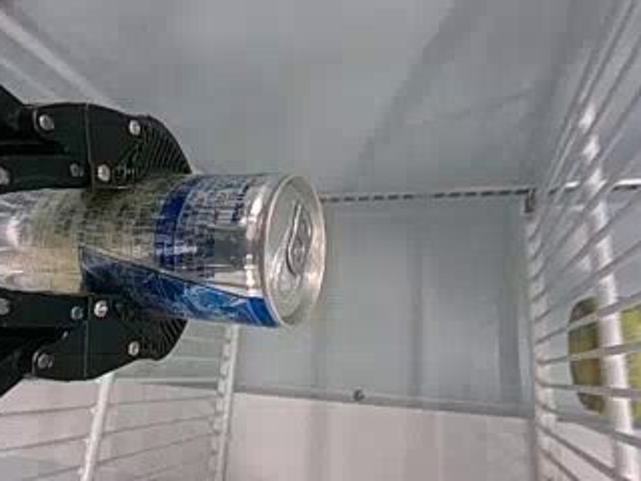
Input: How far is the point at 261,127 from where the picture was taken in cm? Number only.
Output: 31.2
Input: please estimate depth for the point at 79,211
(Unit: cm) Number only.
Output: 15.9
Input: Could you check which is nearer to the camera, the point at 473,23 or the point at 141,71?
Output: point at 473,23
Input: Depth to the point at 405,137, please. (Unit: cm) Number only.
Output: 31.1
